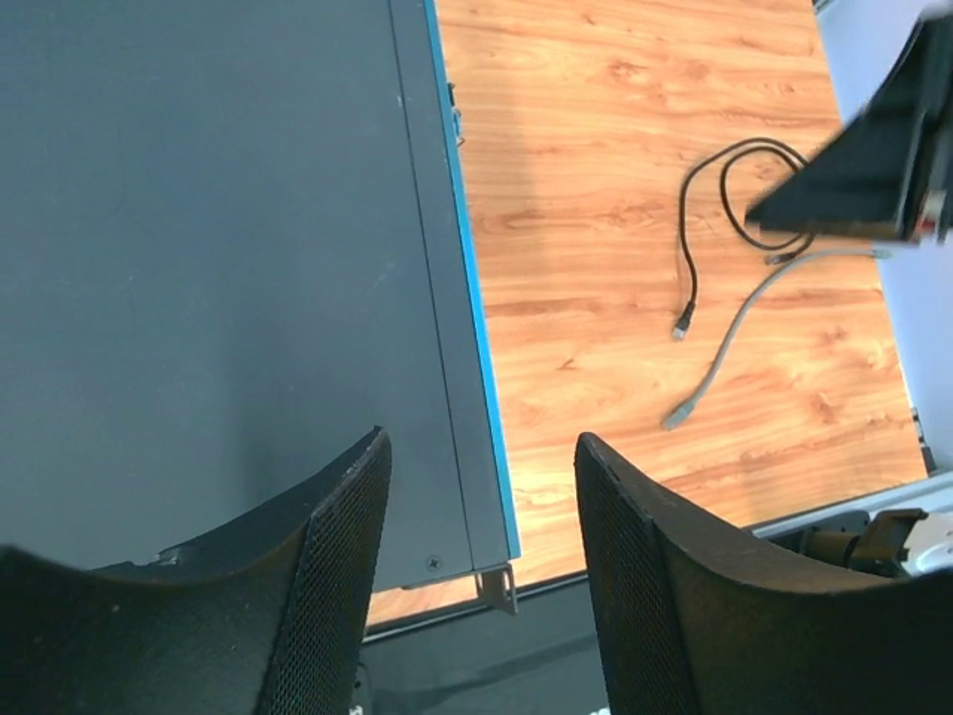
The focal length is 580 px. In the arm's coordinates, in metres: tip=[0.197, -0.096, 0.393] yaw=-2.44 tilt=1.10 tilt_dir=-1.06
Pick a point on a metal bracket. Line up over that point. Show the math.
Metal bracket: at (495, 584)
Where the gripper would land: (419, 453)
Error right in the picture ≈ 0.035 m
Error up in the picture ≈ -0.050 m
Picture right, in the arm's axes = (cos(yaw), sin(yaw)) = (cos(-2.44), sin(-2.44)) = (-0.764, -0.645)
Picture up, in the arm's axes = (-sin(yaw), cos(yaw)) = (0.645, -0.764)
Move = error right × picture right + error up × picture up = 0.035 × (-0.764, -0.645) + (-0.050) × (0.645, -0.764) = (-0.059, 0.016) m
New position = tip + move = (0.197, -0.096) + (-0.059, 0.016) = (0.138, -0.080) m
Distance to move = √((-0.059)² + 0.016²) = 0.061 m
Lined up already (within 0.02 m)? 0.061 ≥ 0.02, so no
